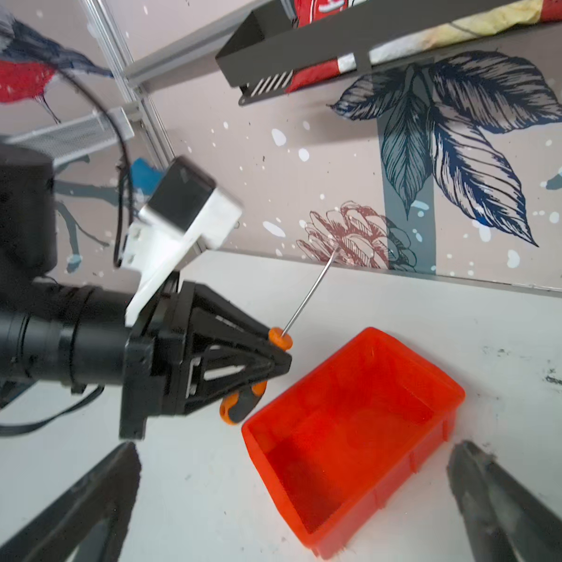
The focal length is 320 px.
How far must the fingertips go to be at the screwdriver at [240, 403]? -> 15.0 cm.
